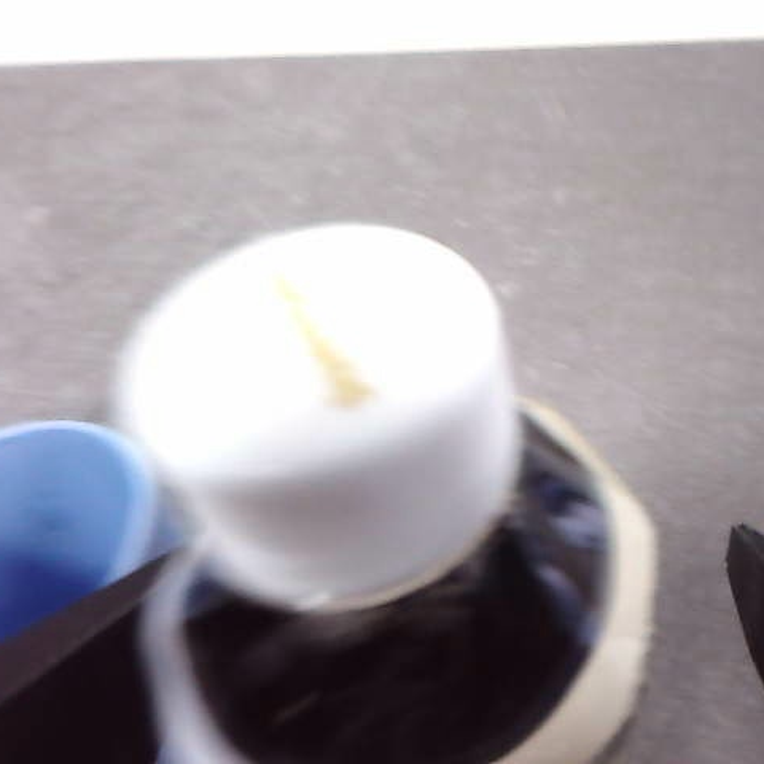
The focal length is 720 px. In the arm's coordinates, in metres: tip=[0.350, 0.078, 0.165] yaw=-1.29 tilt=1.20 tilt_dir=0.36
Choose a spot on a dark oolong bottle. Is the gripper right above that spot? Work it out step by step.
Dark oolong bottle: pixel (416, 576)
Spot straight below the gripper: (481, 552)
Offset right in the image ≈ 0.000 m
Offset up in the image ≈ -0.027 m
Image right, in the arm's axes = (cos(yaw), sin(yaw)) = (cos(-1.29), sin(-1.29)) = (0.277, -0.961)
Image up, in the arm's axes = (-sin(yaw), cos(yaw)) = (0.961, 0.277)
Move = offset right × image right + offset up × image up = 0.000 × (0.277, -0.961) + (-0.027) × (0.961, 0.277) = (-0.026, -0.007) m
New position = tip + move = (0.350, 0.078) + (-0.026, -0.007) = (0.324, 0.071) m
Distance to move = √((-0.026)² + (-0.007)²) = 0.027 m
Lined up (within 0.02 m)? 0.027 ≥ 0.02, so no
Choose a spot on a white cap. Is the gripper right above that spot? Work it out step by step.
White cap: pixel (315, 389)
Spot straight below the gripper: (481, 552)
Offset right in the image ≈ -0.006 m
Offset up in the image ≈ -0.020 m (measured in the arm's xy plane; from this camera angle, the point appears above the landing spot)
Image right, in the arm's axes = (cos(yaw), sin(yaw)) = (cos(-1.29), sin(-1.29)) = (0.277, -0.961)
Image up, in the arm's axes = (-sin(yaw), cos(yaw)) = (0.961, 0.277)
Move = offset right × image right + offset up × image up = -0.006 × (0.277, -0.961) + (-0.020) × (0.961, 0.277) = (-0.021, 0.000) m
New position = tip + move = (0.350, 0.078) + (-0.021, 0.000) = (0.329, 0.078) m
Distance to move = √((-0.021)² + 0.000²) = 0.021 m
Lined up (within 0.02 m)? 0.021 ≥ 0.02, so no
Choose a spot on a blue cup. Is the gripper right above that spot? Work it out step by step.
Blue cup: pixel (58, 518)
Spot straight below the gripper: (481, 552)
Offset right in the image ≈ -0.134 m
Offset up in the image ≈ 0.055 m
Image right, in the arm's axes = (cos(yaw), sin(yaw)) = (cos(-1.29), sin(-1.29)) = (0.277, -0.961)
Image up, in the arm's axes = (-sin(yaw), cos(yaw)) = (0.961, 0.277)
Move = offset right × image right + offset up × image up = -0.134 × (0.277, -0.961) + 0.055 × (0.961, 0.277) = (0.016, 0.144) m
New position = tip + move = (0.350, 0.078) + (0.016, 0.144) = (0.366, 0.222) m
Distance to move = √(0.016² + 0.144²) = 0.145 m
Lined up (within 0.02 m)? 0.145 ≥ 0.02, so no
